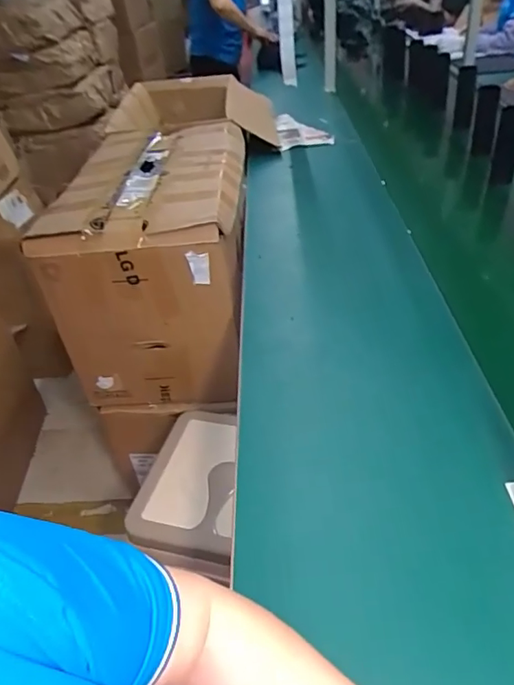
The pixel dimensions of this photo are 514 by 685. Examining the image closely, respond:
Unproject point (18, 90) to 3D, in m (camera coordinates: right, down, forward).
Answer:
(-1.068, -1.127, 2.316)

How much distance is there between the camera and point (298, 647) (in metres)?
0.390

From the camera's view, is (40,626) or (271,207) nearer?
(40,626)

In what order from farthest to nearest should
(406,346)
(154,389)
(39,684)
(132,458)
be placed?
(132,458) → (154,389) → (406,346) → (39,684)

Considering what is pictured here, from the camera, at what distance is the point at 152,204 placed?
1.027 m

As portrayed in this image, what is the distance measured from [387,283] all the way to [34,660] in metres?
0.841

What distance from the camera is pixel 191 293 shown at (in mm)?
983

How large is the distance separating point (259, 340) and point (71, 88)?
2025 millimetres

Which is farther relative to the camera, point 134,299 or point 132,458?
point 132,458

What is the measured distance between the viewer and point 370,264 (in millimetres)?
992

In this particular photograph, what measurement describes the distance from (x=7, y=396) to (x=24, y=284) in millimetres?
490

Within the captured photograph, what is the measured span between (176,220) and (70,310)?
0.295 m

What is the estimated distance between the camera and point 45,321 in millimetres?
1767

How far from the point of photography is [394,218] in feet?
3.423

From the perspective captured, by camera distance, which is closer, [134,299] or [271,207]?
[134,299]

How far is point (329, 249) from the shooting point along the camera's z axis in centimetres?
105.3

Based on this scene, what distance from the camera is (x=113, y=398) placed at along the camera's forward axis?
118.5cm

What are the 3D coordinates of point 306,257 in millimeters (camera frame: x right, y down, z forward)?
(101, -176, 1056)

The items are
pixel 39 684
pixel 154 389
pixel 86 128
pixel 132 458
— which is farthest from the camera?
pixel 86 128

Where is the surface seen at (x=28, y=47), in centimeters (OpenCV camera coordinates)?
(-98.8, -127.5, 224.2)

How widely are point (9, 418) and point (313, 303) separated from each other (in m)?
1.481

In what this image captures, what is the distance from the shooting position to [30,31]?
2.187 metres

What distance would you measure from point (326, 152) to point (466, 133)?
0.458 metres
